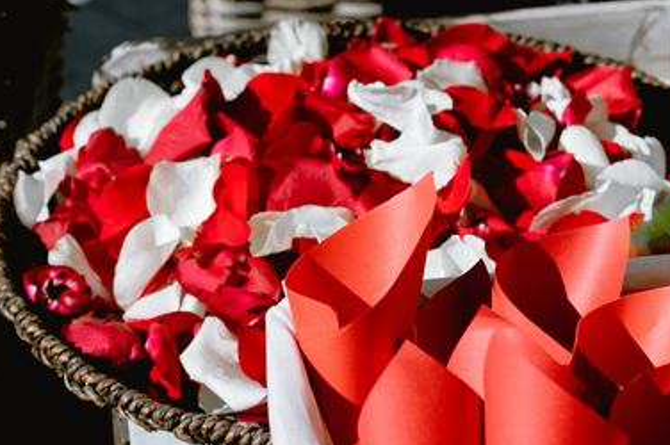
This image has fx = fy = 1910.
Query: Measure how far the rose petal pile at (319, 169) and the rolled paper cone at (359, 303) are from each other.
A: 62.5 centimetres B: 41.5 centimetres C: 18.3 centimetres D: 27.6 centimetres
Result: C
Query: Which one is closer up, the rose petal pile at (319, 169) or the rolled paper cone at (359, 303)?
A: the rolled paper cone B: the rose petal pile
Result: A
